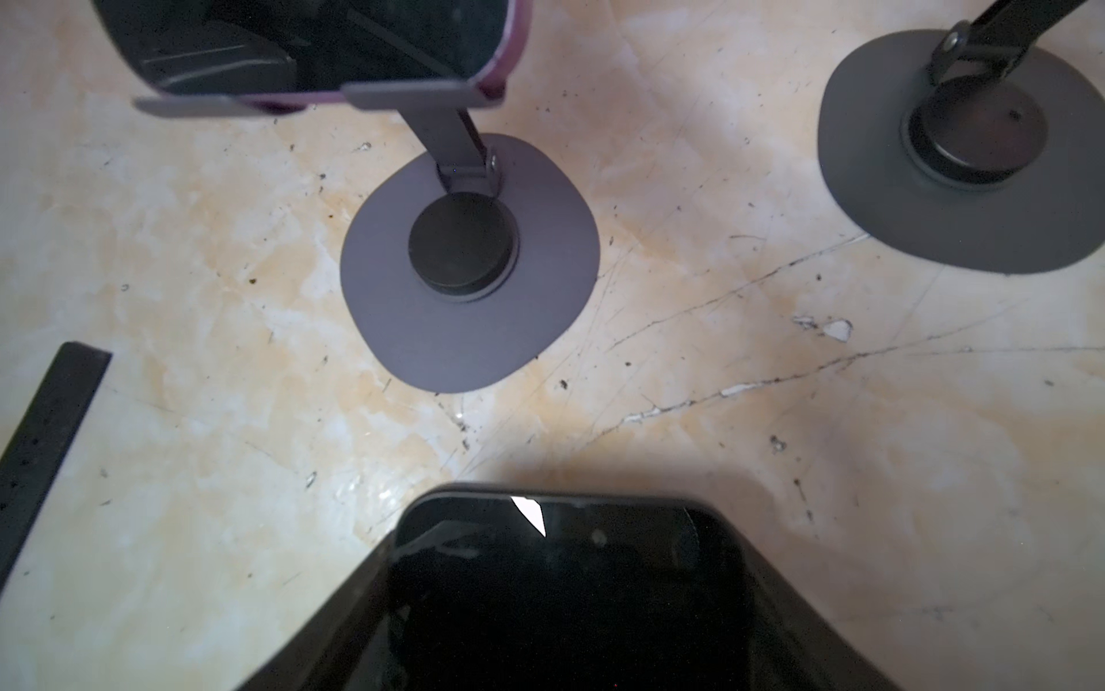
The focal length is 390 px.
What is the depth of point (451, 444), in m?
0.113
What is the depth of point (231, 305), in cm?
13.3
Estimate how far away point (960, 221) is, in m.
0.113
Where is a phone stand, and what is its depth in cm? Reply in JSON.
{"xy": [964, 164], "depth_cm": 11.3}
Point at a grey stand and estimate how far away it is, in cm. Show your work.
Location: (446, 346)
Edge pixels: (414, 386), (522, 141)
Size in pixels = sqrt((522 - 414)**2 + (386 - 141)**2) = 268 px
Actual size ~ 8.6 cm
Depth = focal length * actual size / size in pixels = 390 * 8.6 / 268 = 12.5 cm
